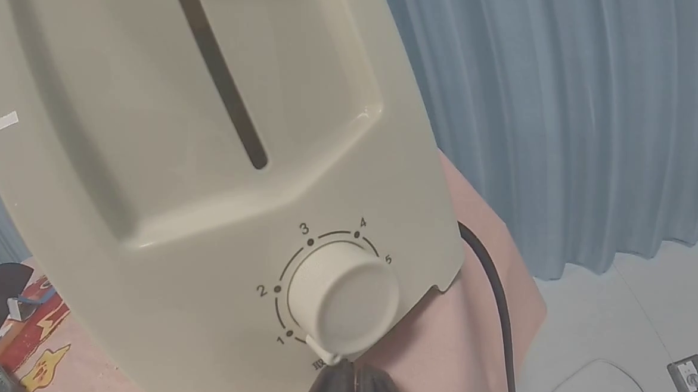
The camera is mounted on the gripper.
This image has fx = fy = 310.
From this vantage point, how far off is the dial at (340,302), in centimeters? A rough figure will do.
8
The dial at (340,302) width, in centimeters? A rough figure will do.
3
